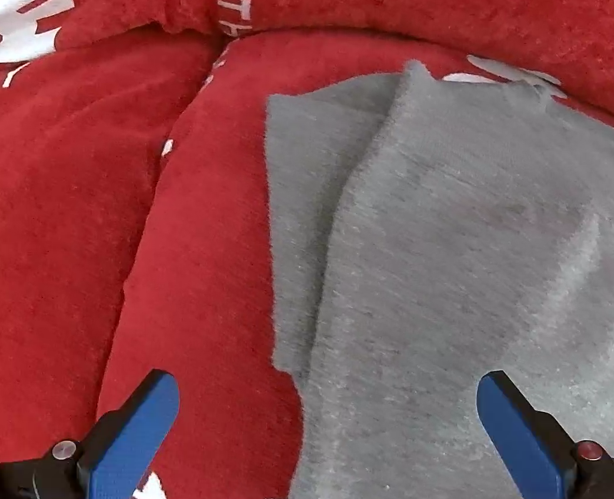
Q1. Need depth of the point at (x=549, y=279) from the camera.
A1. 15.5 centimetres

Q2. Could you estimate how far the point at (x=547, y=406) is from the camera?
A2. 13.8 centimetres

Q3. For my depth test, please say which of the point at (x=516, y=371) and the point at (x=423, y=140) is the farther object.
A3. the point at (x=423, y=140)

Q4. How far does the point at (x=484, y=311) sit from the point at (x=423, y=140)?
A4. 9.8 centimetres

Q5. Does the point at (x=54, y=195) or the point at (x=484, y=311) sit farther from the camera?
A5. the point at (x=54, y=195)

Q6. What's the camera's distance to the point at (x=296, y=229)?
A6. 17.3 centimetres

